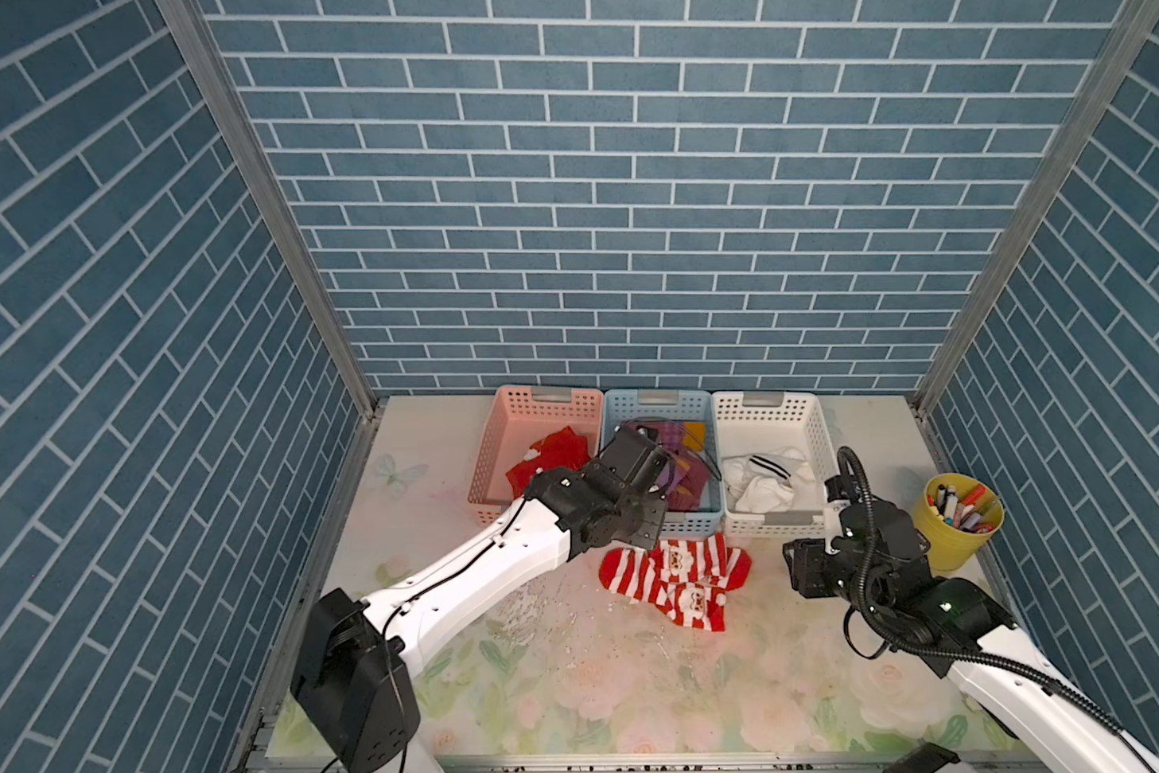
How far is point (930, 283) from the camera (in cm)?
105.7
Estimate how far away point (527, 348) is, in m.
1.167
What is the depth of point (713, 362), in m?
1.190
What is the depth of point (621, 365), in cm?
120.2
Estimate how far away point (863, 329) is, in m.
1.136
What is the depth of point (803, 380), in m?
1.239
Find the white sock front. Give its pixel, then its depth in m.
(785, 463), 1.073 m
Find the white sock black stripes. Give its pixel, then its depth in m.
(768, 486), 1.005 m
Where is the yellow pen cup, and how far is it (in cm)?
(959, 513), 92.4 cm
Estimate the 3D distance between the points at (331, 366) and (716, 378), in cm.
76.8
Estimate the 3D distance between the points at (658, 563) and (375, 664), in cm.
60.8
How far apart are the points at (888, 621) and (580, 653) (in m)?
0.486
